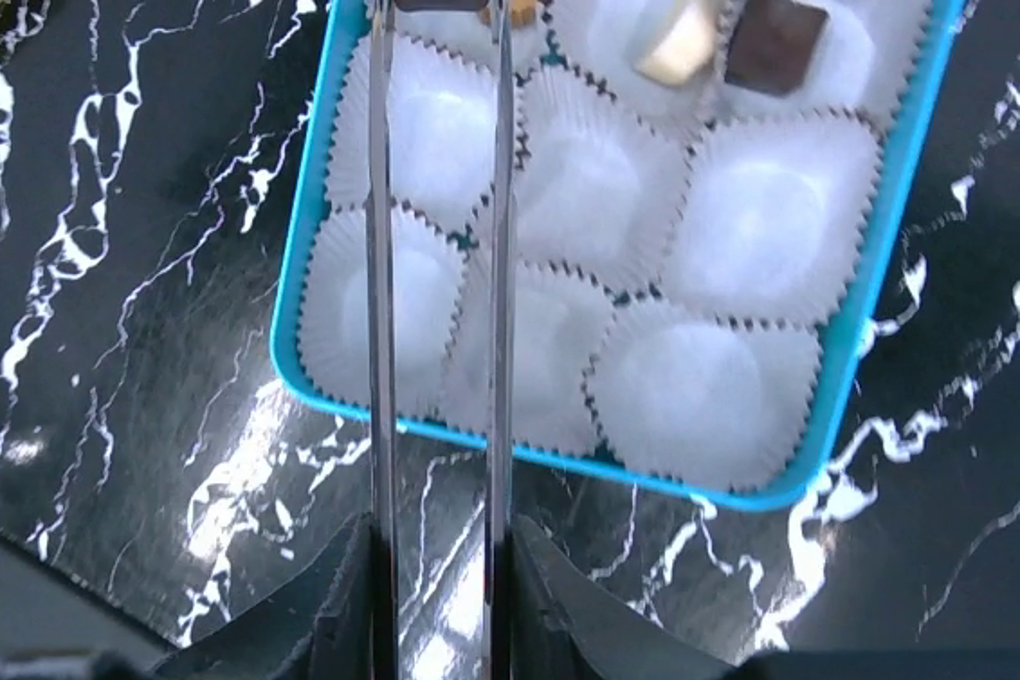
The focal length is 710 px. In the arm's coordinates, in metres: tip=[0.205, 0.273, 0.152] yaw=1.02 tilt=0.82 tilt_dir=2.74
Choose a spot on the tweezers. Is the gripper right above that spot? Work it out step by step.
Tweezers: at (390, 581)
Where the gripper would land: (500, 466)
Offset right in the image ≈ -0.008 m
Offset up in the image ≈ -0.007 m
Image right, in the arm's axes = (cos(yaw), sin(yaw)) = (cos(1.02), sin(1.02)) = (0.523, 0.852)
Image up, in the arm's axes = (-sin(yaw), cos(yaw)) = (-0.852, 0.523)
Move = offset right · image right + offset up · image up = -0.008 · (0.523, 0.852) + (-0.007) · (-0.852, 0.523) = (0.002, -0.010) m
New position = tip + move = (0.205, 0.273) + (0.002, -0.010) = (0.207, 0.263) m
Distance to move = √(0.002² + (-0.010)²) = 0.010 m
Lined up (within 0.02 m)? 0.010 < 0.02, so yes
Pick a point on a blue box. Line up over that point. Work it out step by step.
Blue box: at (842, 334)
Where the gripper would land: (500, 466)
Offset right in the image ≈ 0.114 m
Offset up in the image ≈ 0.047 m
Image right, in the arm's axes = (cos(yaw), sin(yaw)) = (cos(1.02), sin(1.02)) = (0.523, 0.852)
Image up, in the arm's axes = (-sin(yaw), cos(yaw)) = (-0.852, 0.523)
Move = offset right · image right + offset up · image up = 0.114 · (0.523, 0.852) + 0.047 · (-0.852, 0.523) = (0.020, 0.122) m
New position = tip + move = (0.205, 0.273) + (0.020, 0.122) = (0.225, 0.395) m
Distance to move = √(0.020² + 0.122²) = 0.124 m
Already lined up (within 0.02 m)? 0.124 ≥ 0.02, so no
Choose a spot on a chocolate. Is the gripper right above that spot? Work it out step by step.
Chocolate: at (777, 35)
Where the gripper would land: (500, 466)
Offset right in the image ≈ 0.097 m
Offset up in the image ≈ 0.148 m
Image right, in the arm's axes = (cos(yaw), sin(yaw)) = (cos(1.02), sin(1.02)) = (0.523, 0.852)
Image up, in the arm's axes = (-sin(yaw), cos(yaw)) = (-0.852, 0.523)
Move = offset right · image right + offset up · image up = 0.097 · (0.523, 0.852) + 0.148 · (-0.852, 0.523) = (-0.075, 0.160) m
New position = tip + move = (0.205, 0.273) + (-0.075, 0.160) = (0.130, 0.433) m
Distance to move = √((-0.075)² + 0.160²) = 0.177 m
Lined up (within 0.02 m)? 0.177 ≥ 0.02, so no
